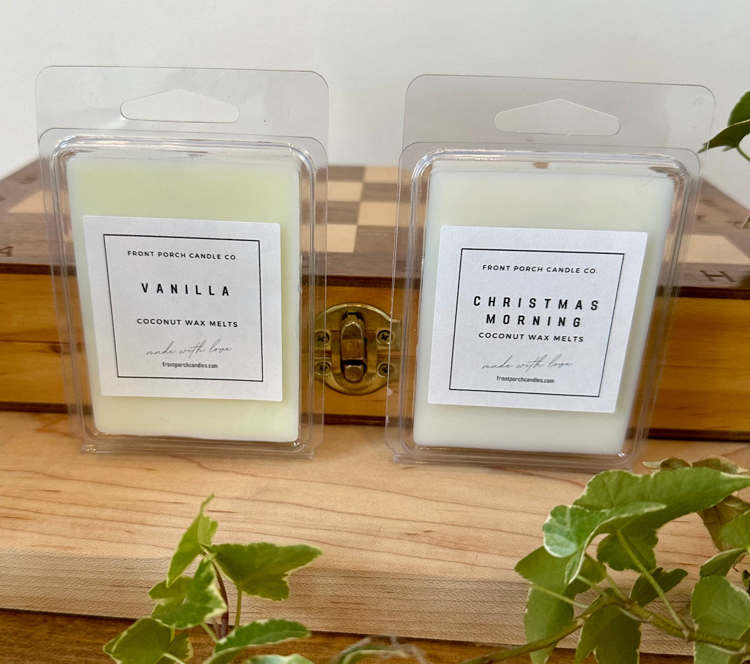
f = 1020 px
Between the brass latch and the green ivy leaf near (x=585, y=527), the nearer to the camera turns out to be the green ivy leaf.
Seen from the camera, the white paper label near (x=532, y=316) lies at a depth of 0.279 metres.
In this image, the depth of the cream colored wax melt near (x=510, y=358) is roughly 0.283 metres.
